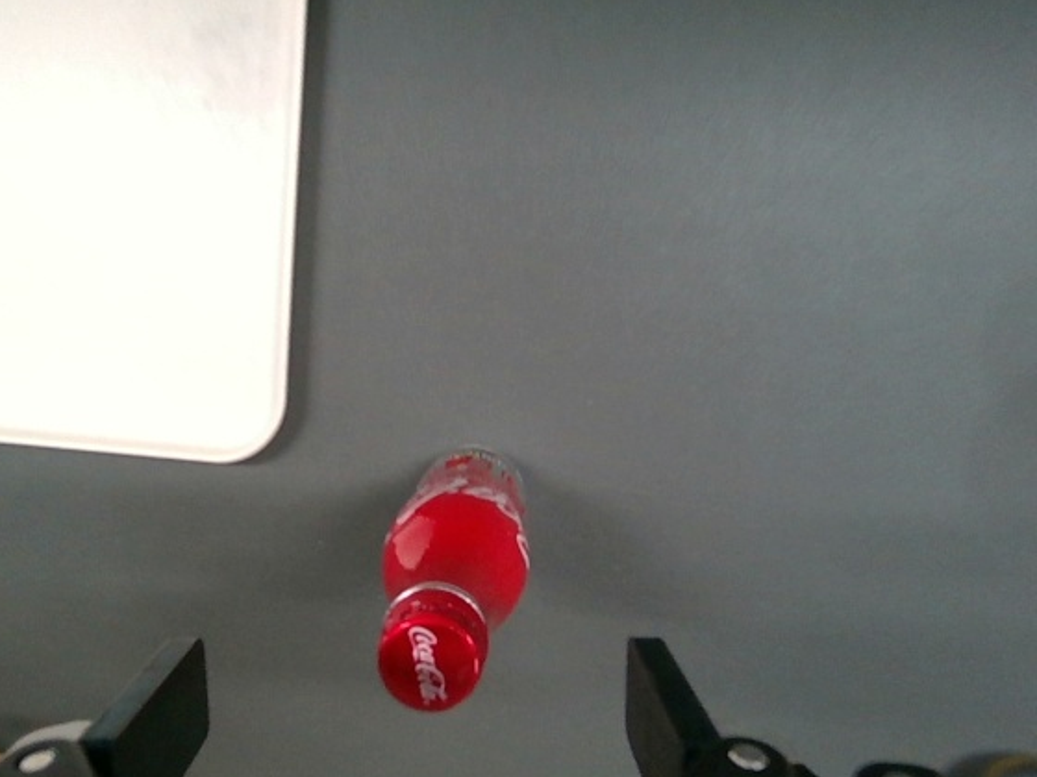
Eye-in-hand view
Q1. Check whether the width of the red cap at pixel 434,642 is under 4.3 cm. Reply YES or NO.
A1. YES

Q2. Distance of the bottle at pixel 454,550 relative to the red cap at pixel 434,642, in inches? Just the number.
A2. 1.9

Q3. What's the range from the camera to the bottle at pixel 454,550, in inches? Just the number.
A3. 8.7

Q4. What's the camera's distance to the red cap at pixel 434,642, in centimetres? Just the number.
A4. 17.6

